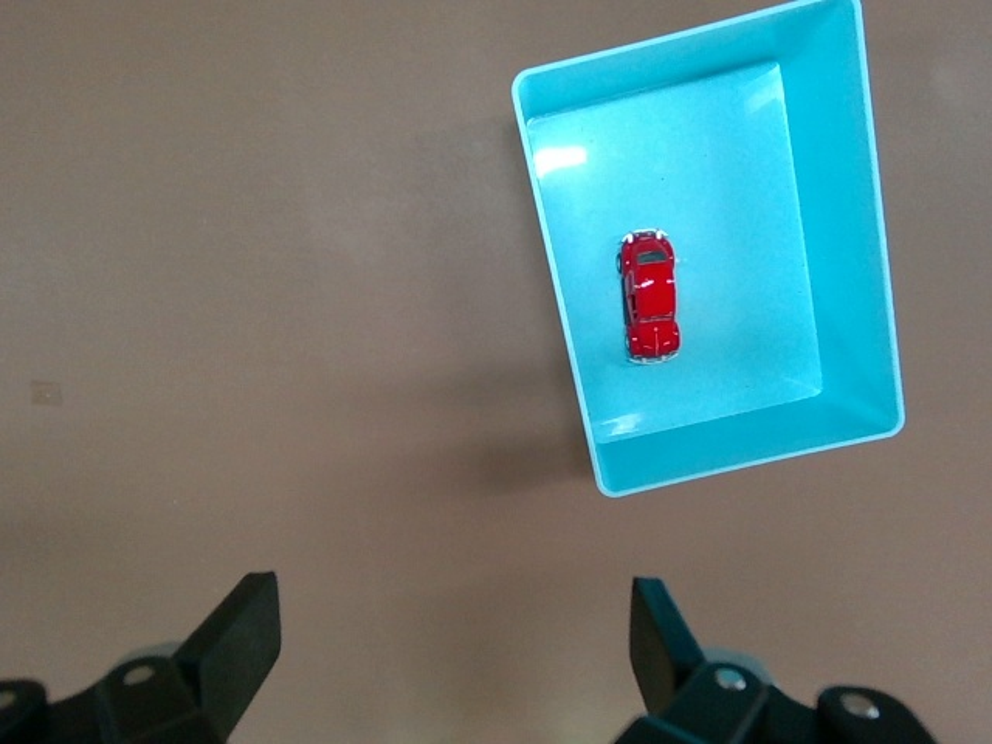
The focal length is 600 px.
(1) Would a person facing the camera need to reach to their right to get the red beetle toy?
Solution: No.
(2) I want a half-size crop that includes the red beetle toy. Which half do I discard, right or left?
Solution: Left.
